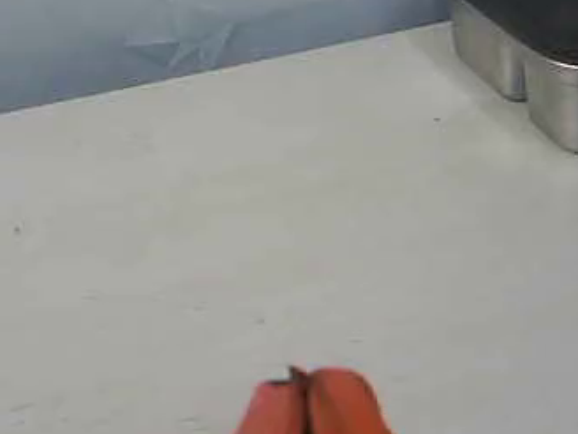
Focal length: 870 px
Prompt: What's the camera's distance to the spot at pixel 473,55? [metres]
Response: 0.600 metres

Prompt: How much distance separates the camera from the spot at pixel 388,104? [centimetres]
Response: 58.3 centimetres

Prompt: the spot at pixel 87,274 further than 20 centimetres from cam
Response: yes

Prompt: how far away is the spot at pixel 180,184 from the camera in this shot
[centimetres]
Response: 53.5 centimetres

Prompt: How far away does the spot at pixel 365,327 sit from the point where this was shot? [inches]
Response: 15.8 inches

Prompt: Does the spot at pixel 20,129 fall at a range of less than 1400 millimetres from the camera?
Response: yes

